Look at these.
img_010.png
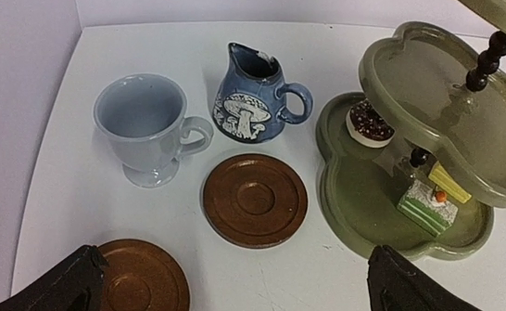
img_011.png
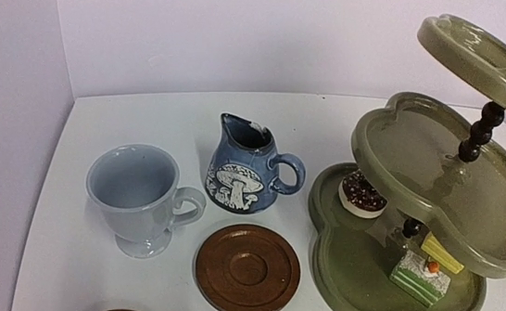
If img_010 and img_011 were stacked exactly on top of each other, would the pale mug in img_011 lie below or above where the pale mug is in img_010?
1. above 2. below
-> 2. below
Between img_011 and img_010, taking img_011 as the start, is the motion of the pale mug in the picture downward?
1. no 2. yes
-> 1. no
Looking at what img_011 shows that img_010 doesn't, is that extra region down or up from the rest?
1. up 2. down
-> 1. up
